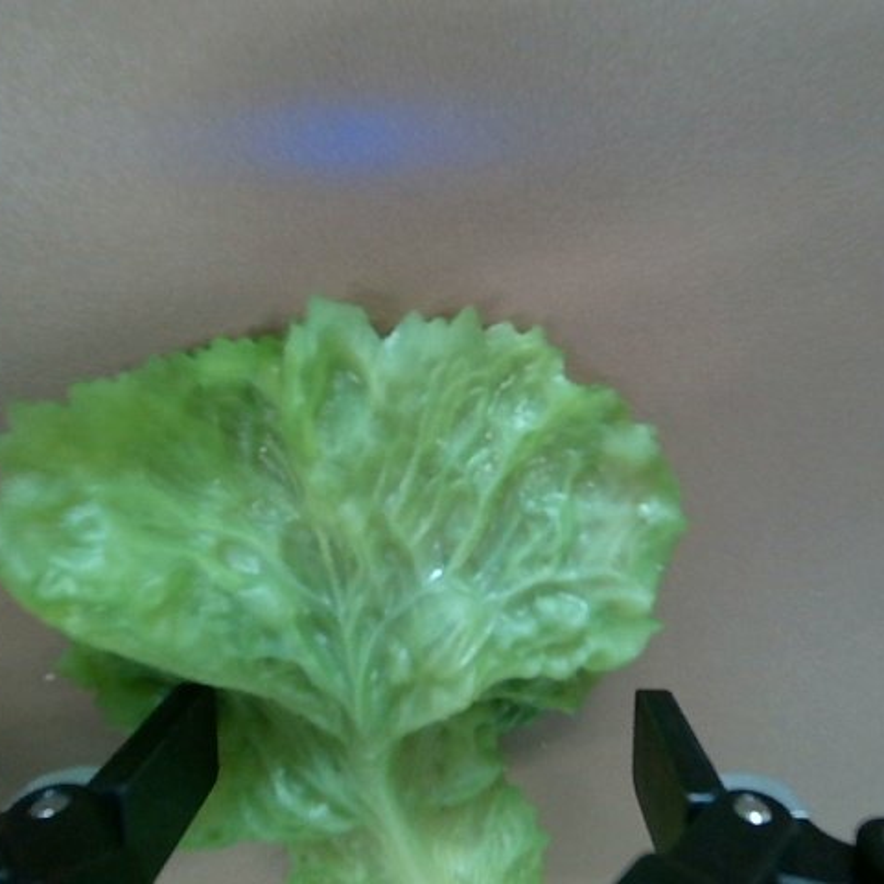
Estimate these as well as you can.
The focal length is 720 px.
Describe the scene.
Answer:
A frilly, bright green leafy vegetable that looks like lettuce lies on a plain brownish surface. Two black gripper jaws reach in from the bottom corners, on either side of its lower part. A soft blue glow shows on the surface near the top.
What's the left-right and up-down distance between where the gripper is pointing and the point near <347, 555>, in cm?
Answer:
left: 1 cm, then up: 5 cm
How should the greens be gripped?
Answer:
Close the jaws gently around the thicker stem area so the thin parts don't tear or bruise.
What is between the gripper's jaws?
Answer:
Part of the leafy green vegetable
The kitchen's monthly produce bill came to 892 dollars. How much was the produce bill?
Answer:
The monthly produce bill was 892 dollars.
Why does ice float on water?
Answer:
Ice floats because it is less dense than liquid water.
